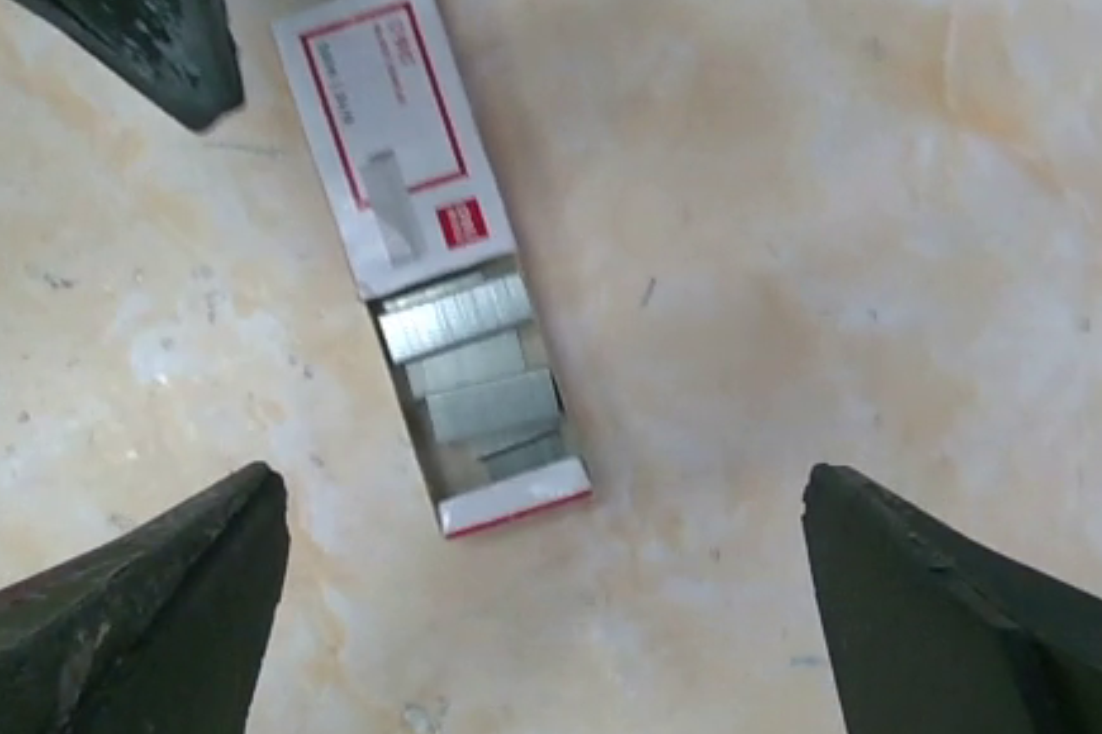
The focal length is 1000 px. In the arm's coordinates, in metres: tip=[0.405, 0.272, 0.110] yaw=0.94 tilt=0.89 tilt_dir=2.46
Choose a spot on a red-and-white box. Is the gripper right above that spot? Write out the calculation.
Red-and-white box: at (371, 72)
Where the gripper would land: (533, 435)
Offset right in the image ~ -0.038 m
Offset up in the image ~ 0.085 m
Image right, in the arm's axes = (cos(yaw), sin(yaw)) = (cos(0.94), sin(0.94)) = (0.590, 0.808)
Image up, in the arm's axes = (-sin(yaw), cos(yaw)) = (-0.808, 0.590)
Move = offset right * image right + offset up * image up = -0.038 * (0.590, 0.808) + 0.085 * (-0.808, 0.590) = (-0.091, 0.019) m
Target = tip + move = (0.405, 0.272) + (-0.091, 0.019) = (0.314, 0.291) m
Length of the move = sqrt((-0.091)**2 + 0.019**2) = 0.093 m
Lined up (within 0.02 m)? 0.093 >= 0.02, so no
